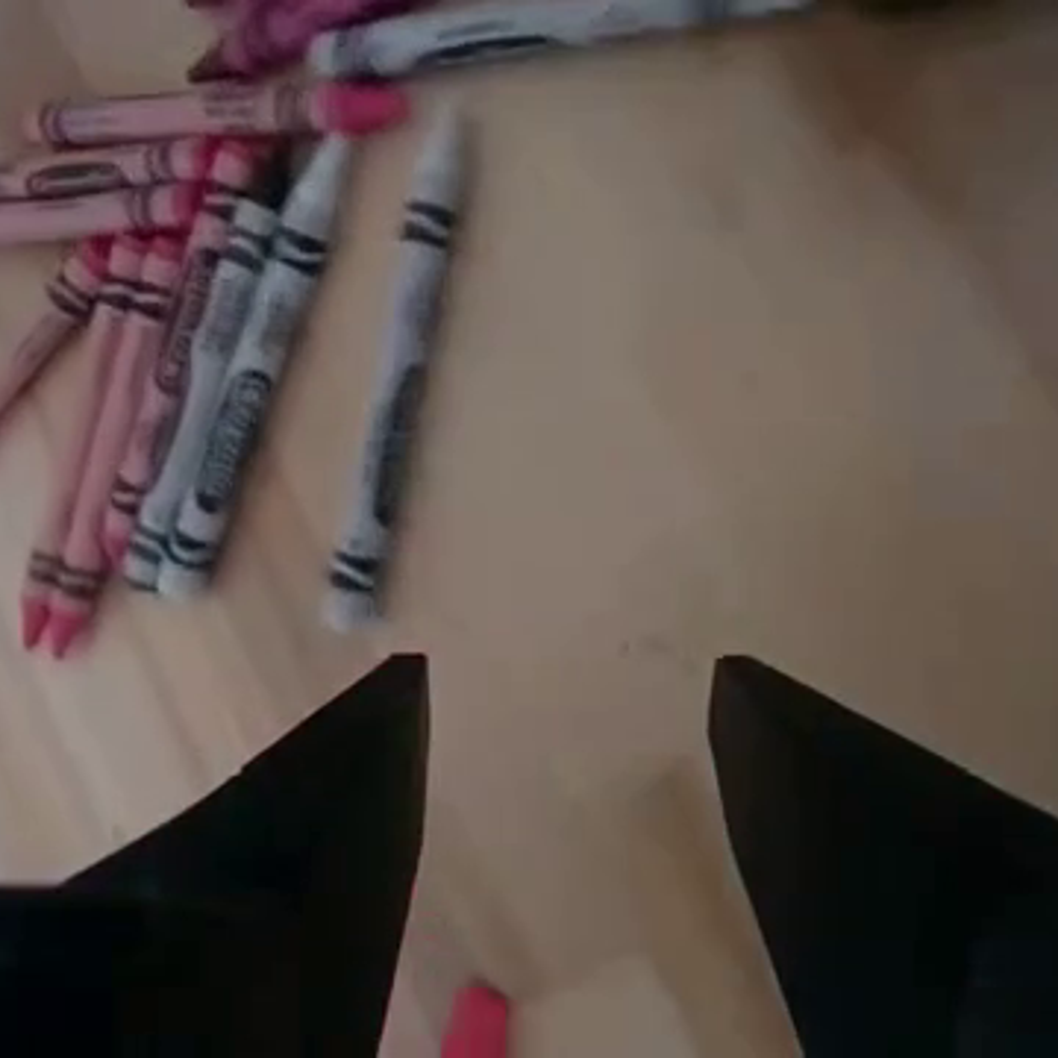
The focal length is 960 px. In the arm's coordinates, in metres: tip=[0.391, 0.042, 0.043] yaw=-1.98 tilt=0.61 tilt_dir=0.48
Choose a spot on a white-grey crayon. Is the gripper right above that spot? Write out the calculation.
White-grey crayon: pixel (242, 260)
Where the gripper would land: (695, 664)
Offset right in the picture ~ -0.082 m
Offset up in the picture ~ 0.073 m
Picture right, in the arm's axes = (cos(yaw), sin(yaw)) = (cos(-1.98), sin(-1.98)) = (-0.398, -0.917)
Picture up, in the arm's axes = (-sin(yaw), cos(yaw)) = (0.917, -0.398)
Move = offset right * picture right + offset up * picture up = -0.082 * (-0.398, -0.917) + 0.073 * (0.917, -0.398) = (0.100, 0.046) m
New position = tip + move = (0.391, 0.042) + (0.100, 0.046) = (0.491, 0.088) m
Distance to move = sqrt(0.100**2 + 0.046**2) = 0.110 m
Lined up (within 0.02 m)? 0.110 >= 0.02, so no
